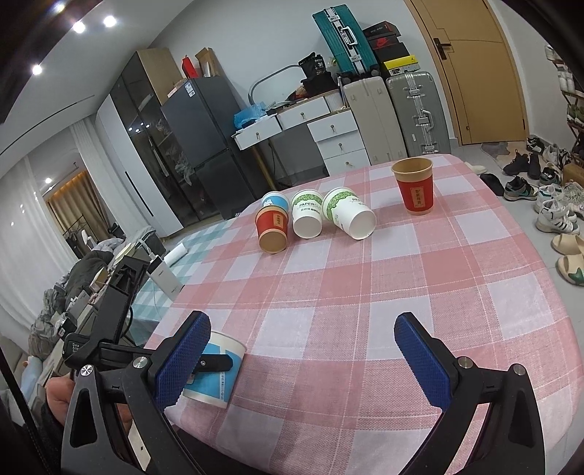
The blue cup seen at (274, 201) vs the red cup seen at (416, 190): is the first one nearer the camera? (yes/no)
No.
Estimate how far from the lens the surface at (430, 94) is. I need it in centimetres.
105.9
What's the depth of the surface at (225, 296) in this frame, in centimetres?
40.3
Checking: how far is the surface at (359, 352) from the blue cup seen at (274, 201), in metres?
0.397
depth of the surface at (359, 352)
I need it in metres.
0.218
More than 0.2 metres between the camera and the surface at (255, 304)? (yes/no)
Yes.
